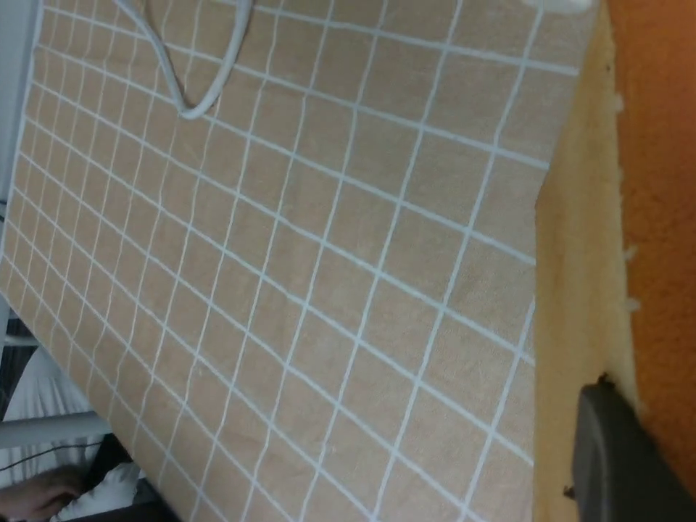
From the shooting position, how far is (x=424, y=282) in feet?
1.110

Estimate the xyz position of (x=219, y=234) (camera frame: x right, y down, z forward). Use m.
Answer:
(-0.093, -0.019, 0.485)

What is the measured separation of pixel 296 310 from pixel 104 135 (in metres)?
0.331

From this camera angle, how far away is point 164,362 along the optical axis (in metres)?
0.529

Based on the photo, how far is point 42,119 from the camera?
0.760 m

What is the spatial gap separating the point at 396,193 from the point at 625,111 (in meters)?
0.264

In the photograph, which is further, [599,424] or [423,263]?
[423,263]

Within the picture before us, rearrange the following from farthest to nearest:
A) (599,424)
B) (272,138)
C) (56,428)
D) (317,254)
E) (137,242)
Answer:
(56,428) → (137,242) → (272,138) → (317,254) → (599,424)

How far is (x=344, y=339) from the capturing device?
0.380m

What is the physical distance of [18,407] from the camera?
3.954ft

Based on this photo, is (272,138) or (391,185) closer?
(391,185)

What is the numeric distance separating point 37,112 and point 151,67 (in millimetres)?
271

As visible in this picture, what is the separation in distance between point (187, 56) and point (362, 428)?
0.332 m

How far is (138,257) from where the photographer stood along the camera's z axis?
1.878ft

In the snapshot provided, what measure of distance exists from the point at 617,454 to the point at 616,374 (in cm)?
1.4

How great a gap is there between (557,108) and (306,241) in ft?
0.590

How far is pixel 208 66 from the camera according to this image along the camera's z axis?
0.508 meters

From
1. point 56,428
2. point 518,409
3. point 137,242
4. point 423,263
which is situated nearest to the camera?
point 518,409

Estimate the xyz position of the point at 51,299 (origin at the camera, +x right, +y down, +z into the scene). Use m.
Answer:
(-0.306, 0.041, 0.708)

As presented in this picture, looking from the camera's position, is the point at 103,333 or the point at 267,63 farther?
the point at 103,333

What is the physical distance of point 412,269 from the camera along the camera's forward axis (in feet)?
1.135

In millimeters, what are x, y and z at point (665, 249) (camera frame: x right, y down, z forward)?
(43, -2, 87)

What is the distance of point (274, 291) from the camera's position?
17.04 inches
